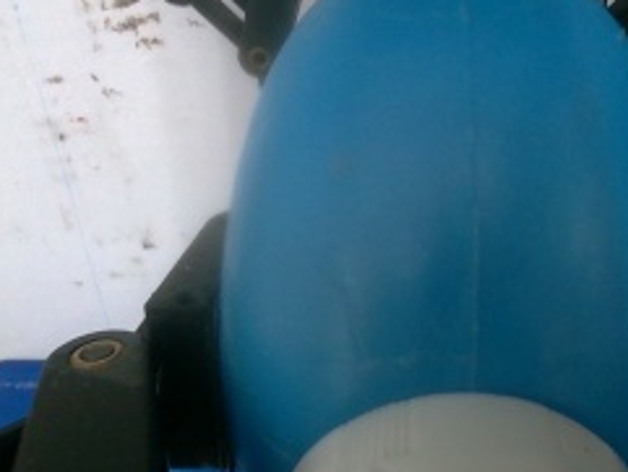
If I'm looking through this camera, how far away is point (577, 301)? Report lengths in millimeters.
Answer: Somewhere near 65 millimeters.
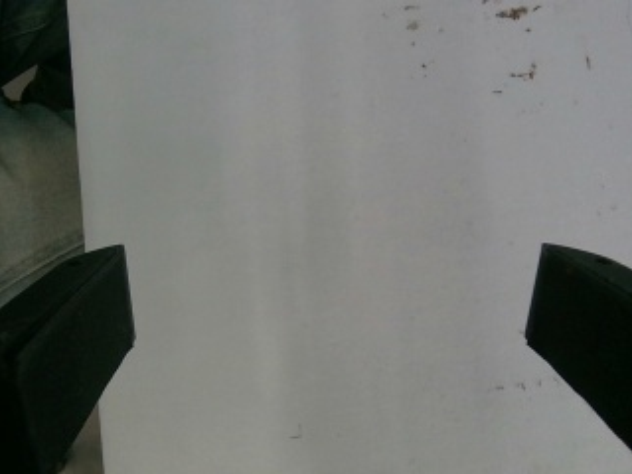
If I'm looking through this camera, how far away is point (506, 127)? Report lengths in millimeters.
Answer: Somewhere near 233 millimeters.
